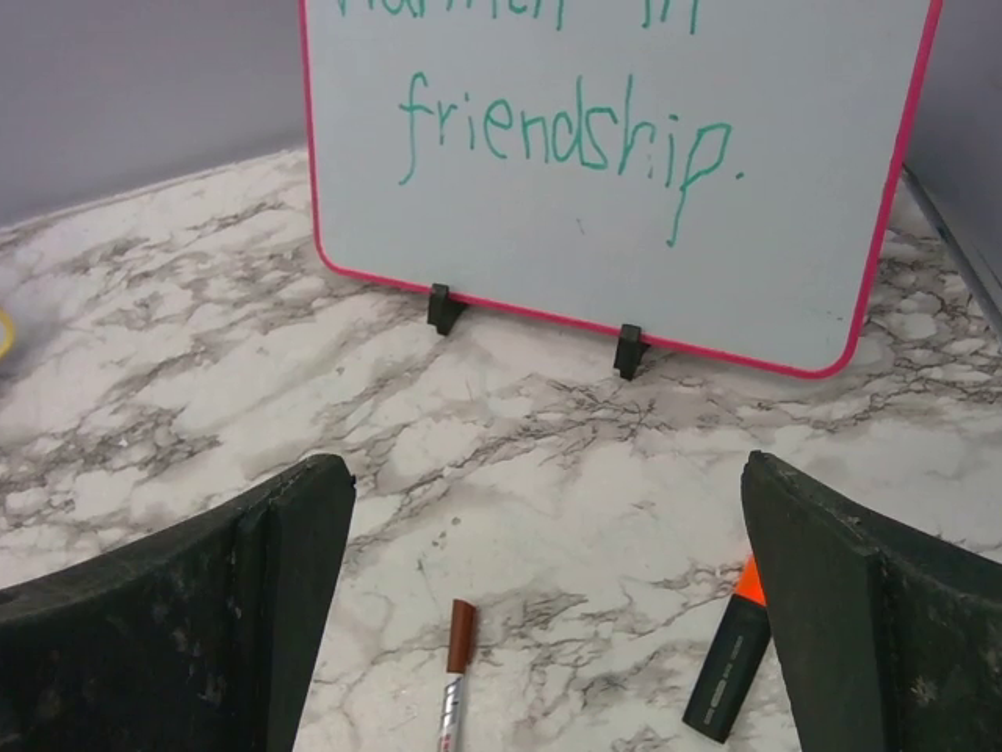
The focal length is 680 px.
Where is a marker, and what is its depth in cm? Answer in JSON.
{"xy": [741, 641], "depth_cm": 36.4}
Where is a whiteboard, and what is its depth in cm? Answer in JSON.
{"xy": [611, 163], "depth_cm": 42.6}
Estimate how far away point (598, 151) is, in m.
0.426
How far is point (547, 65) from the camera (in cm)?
42.3
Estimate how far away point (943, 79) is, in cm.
48.7
